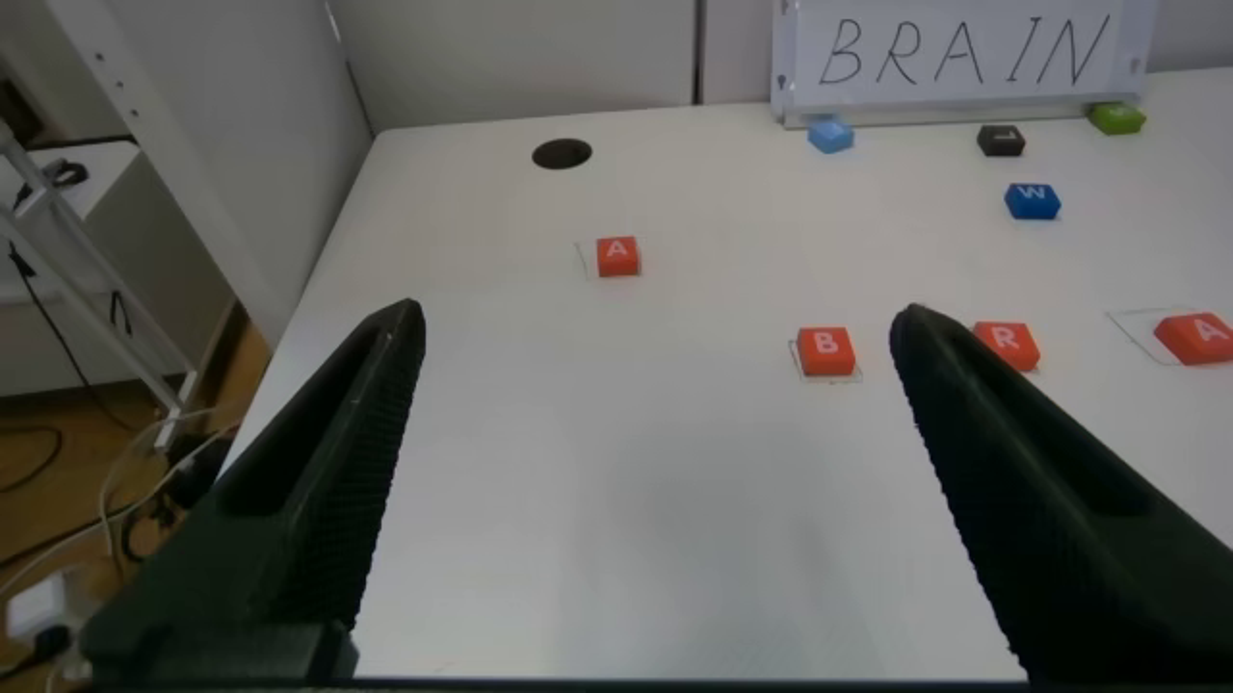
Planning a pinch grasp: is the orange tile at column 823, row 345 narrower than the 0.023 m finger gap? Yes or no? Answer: no
